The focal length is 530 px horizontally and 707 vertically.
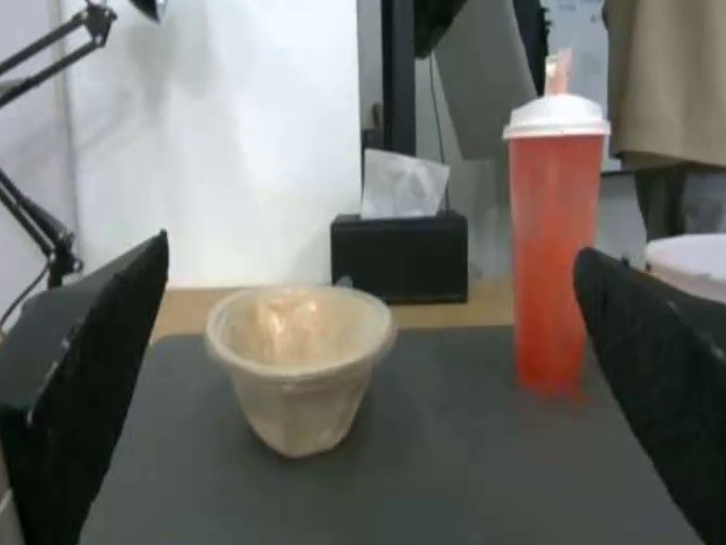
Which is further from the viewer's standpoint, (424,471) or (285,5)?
(285,5)

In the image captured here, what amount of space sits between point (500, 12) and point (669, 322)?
1.80 metres

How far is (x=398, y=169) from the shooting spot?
786 millimetres

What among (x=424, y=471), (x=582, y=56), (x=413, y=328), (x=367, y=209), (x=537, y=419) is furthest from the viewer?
(x=582, y=56)

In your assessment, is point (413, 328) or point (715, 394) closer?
point (715, 394)

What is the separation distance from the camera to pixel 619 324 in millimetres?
111

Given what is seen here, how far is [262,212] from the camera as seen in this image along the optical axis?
3.025 ft

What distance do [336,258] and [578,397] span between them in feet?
1.25

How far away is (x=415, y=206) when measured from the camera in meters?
0.80

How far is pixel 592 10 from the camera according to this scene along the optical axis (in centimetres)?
272.5

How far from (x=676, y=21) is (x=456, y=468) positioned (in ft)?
3.75

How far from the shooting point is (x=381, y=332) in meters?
0.40

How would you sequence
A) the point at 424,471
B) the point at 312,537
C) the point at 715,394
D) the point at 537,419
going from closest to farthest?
the point at 715,394 < the point at 312,537 < the point at 424,471 < the point at 537,419

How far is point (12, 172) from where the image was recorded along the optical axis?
0.88 m

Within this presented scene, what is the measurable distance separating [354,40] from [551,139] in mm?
532

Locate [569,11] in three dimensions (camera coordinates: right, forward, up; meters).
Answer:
(1.040, 2.726, 0.995)

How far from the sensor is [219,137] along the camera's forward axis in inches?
35.74

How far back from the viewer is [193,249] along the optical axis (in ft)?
3.05

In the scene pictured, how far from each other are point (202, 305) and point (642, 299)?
783mm

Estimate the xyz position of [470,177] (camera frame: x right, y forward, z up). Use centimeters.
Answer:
(59.4, 299.3, 40.1)

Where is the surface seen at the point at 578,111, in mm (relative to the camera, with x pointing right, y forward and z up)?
(172, 433, 97)

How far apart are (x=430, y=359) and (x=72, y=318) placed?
50.2 centimetres

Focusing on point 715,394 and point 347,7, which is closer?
point 715,394
